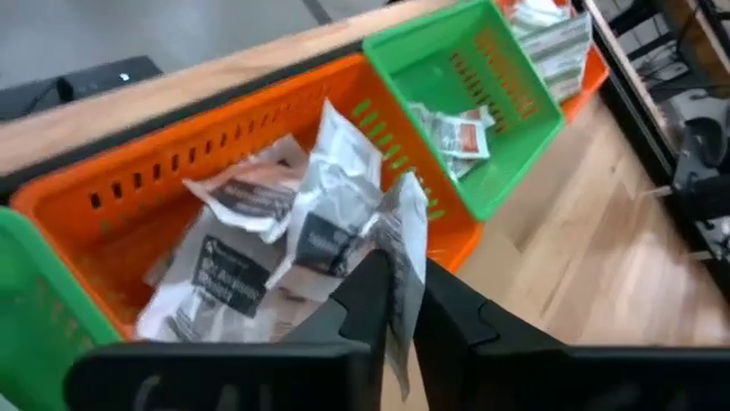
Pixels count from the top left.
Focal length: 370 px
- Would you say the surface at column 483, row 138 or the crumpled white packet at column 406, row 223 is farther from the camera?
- the surface at column 483, row 138
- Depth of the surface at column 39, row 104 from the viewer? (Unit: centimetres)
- approximately 42.2 centimetres
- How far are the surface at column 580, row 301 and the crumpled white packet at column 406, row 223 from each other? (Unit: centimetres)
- approximately 30.2 centimetres
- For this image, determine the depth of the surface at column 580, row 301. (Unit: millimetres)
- approximately 325 millimetres
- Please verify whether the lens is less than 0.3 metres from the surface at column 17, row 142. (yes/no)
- yes
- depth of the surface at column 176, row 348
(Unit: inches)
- approximately 1.4 inches
